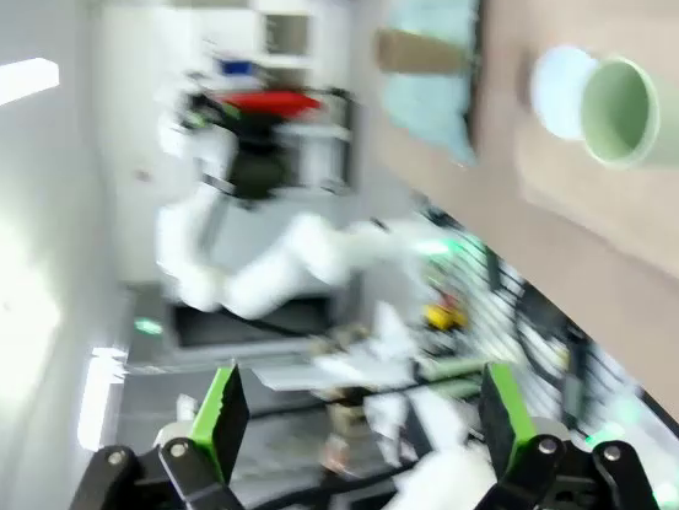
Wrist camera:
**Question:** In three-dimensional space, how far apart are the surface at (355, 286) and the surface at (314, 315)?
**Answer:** 131 centimeters.

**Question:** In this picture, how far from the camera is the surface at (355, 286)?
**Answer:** 444 centimeters.

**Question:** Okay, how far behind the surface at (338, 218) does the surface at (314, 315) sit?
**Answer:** 90 centimeters.

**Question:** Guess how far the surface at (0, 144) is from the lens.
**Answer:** 185 centimeters.

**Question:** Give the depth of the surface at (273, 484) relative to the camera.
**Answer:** 288 centimeters.

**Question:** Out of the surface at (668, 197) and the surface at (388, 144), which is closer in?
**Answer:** The surface at (668, 197).

